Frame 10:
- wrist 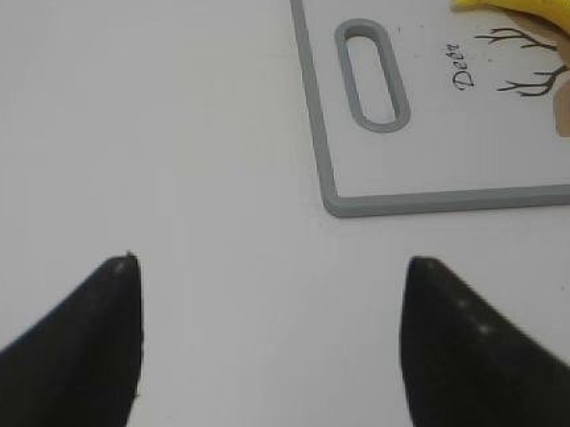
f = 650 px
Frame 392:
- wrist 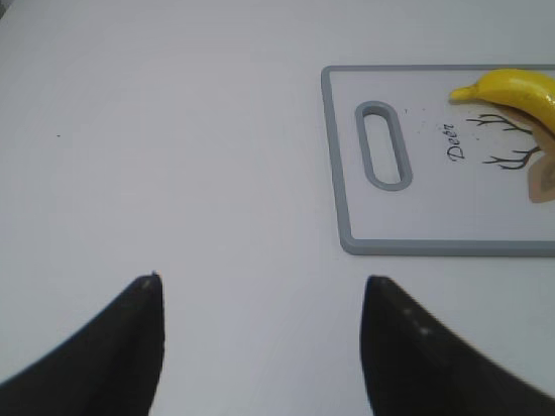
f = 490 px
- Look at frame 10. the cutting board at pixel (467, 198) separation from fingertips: 0.299 m.
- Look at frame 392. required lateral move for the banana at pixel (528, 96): Right.
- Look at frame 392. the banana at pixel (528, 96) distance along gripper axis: 0.359 m.
